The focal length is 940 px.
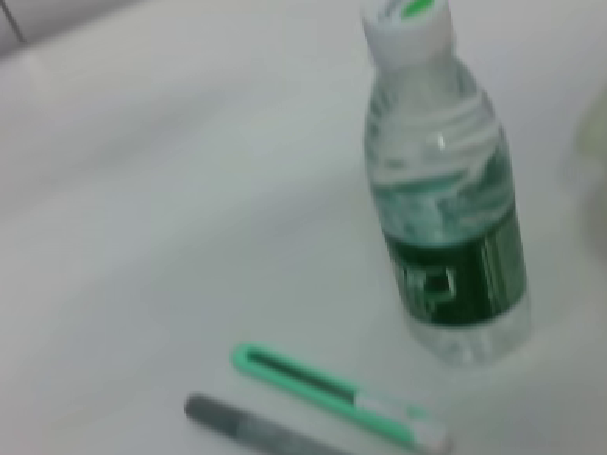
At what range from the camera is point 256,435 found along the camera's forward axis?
42.4 cm

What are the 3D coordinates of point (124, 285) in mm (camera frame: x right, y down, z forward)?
(-101, 33, 543)

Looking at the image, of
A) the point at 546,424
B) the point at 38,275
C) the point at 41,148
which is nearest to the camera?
the point at 546,424

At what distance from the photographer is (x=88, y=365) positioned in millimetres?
501

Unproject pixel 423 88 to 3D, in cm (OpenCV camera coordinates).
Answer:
(4.5, -5.2, 35.4)

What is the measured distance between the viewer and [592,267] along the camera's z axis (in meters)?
0.462

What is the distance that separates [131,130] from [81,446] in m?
0.273

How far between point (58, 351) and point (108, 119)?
226 mm

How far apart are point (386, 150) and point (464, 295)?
0.250ft

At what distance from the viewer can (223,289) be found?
0.519 m

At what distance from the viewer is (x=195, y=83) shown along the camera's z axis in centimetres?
69.8

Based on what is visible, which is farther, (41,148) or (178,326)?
(41,148)

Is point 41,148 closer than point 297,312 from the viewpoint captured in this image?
No

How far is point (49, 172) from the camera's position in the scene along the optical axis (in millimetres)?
655

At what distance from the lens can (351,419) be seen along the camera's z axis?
424 millimetres

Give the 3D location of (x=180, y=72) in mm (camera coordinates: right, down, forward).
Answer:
(-91, -115, 716)

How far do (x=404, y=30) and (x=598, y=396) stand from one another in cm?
18.4

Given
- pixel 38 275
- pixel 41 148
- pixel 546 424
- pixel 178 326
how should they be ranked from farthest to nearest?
pixel 41 148, pixel 38 275, pixel 178 326, pixel 546 424

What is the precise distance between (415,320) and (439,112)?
0.364 feet

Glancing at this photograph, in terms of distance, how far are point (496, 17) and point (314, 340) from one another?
12.21 inches

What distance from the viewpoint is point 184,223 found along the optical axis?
57.4cm

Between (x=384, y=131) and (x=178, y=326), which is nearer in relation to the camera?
(x=384, y=131)

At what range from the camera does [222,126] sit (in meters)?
0.645
